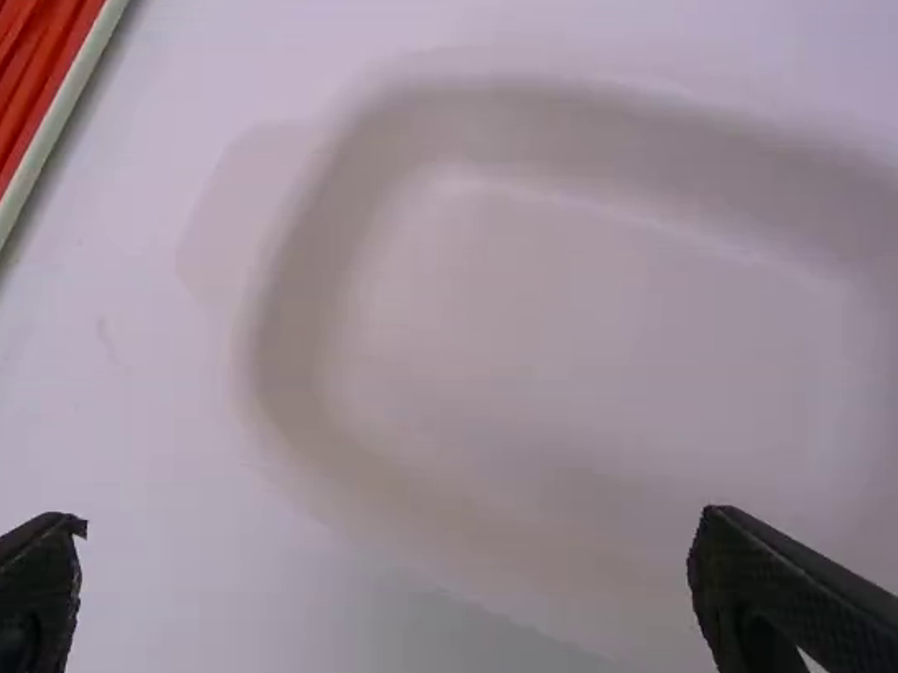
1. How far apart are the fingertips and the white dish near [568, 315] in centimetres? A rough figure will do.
12
